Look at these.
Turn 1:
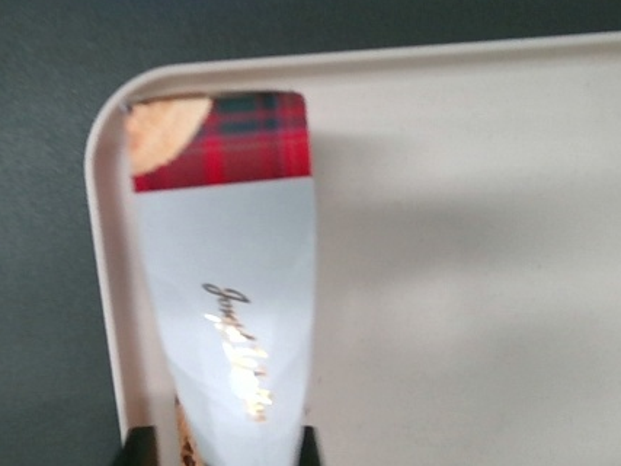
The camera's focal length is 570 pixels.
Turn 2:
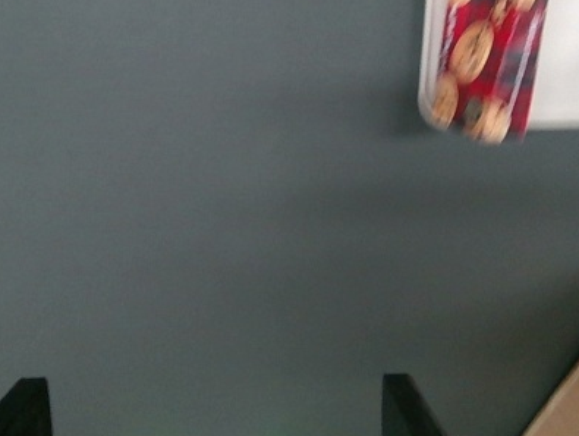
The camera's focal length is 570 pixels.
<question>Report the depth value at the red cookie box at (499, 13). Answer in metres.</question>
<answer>The red cookie box at (499, 13) sits about 0.461 metres away.</answer>
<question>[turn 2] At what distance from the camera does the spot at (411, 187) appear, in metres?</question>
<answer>Roughly 0.574 metres from the viewpoint.</answer>
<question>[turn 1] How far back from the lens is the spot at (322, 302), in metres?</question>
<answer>Looks like 0.210 metres.</answer>
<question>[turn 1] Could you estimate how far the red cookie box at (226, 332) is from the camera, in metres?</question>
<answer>Looks like 0.125 metres.</answer>
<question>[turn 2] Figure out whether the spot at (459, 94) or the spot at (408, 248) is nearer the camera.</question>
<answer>Going with the spot at (459, 94).</answer>
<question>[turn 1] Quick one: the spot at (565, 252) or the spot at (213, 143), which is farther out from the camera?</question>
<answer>The spot at (565, 252) is the more distant one.</answer>
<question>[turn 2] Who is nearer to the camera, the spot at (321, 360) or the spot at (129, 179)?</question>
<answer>Closer: the spot at (129, 179)</answer>
